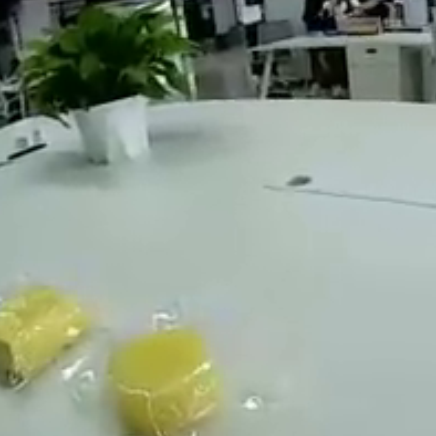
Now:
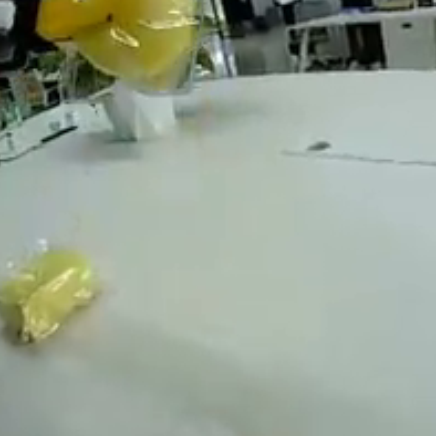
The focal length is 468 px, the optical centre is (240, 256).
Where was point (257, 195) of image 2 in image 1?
[240, 229]
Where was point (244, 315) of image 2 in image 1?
[242, 356]
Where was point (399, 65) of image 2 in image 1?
[365, 92]
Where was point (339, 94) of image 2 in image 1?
[312, 122]
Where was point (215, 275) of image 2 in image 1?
[207, 313]
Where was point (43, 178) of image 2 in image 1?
[12, 198]
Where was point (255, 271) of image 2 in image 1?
[247, 310]
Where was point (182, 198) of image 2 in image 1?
[162, 228]
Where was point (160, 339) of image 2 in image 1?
hidden
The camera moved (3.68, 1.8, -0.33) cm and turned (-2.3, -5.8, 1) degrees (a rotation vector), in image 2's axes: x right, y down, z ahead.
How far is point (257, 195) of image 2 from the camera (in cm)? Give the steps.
Same point in image 1: (240, 229)
Lens distortion: small
Corrected for the turn = (240, 229) rotated by (2.3, 5.8, -1) degrees = (287, 209)
Shift in x = 287 - 257 = 30 px
Pixels from centre = 287 - 240 = 47 px
Depth = (focal length * move right - pixels from centre * move ahead) / shift = (468 * 3.68 - 47 * (-0.33)) / 30 = (1722.24 - (-15.51)) / 30 = 1737.75 / 30 = 57.9 cm
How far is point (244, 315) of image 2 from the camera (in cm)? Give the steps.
Same point in image 1: (242, 356)
Lens distortion: small
Corrected for the turn = (242, 356) rotated by (2.3, 5.8, -1) degrees = (291, 337)
Shift in x = 291 - 244 = 47 px
Pixels from centre = 291 - 240 = 51 px
Depth = (focal length * move right - pixels from centre * move ahead) / shift = (468 * 3.68 - 51 * (-0.33)) / 47 = (1722.24 - (-16.83)) / 47 = 1739.07 / 47 = 37.0 cm
